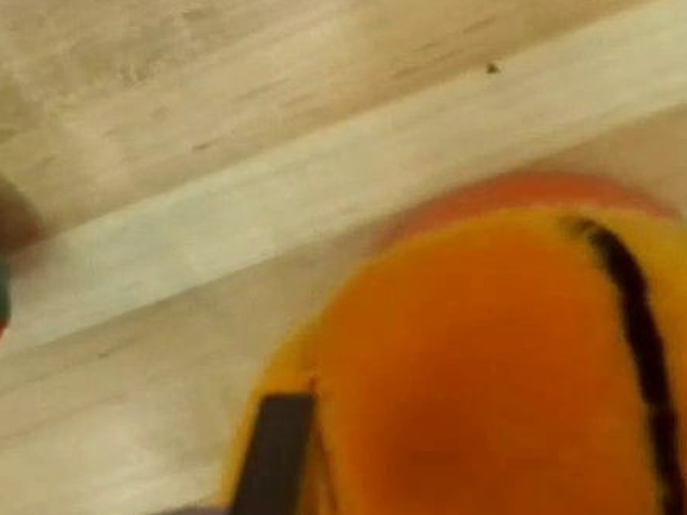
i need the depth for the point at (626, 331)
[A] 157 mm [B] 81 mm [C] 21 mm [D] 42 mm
[A] 157 mm
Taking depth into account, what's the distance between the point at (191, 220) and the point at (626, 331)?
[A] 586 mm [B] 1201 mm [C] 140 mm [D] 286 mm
[C] 140 mm
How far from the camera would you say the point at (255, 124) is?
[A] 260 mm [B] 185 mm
[A] 260 mm
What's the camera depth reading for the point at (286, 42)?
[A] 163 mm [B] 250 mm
[B] 250 mm
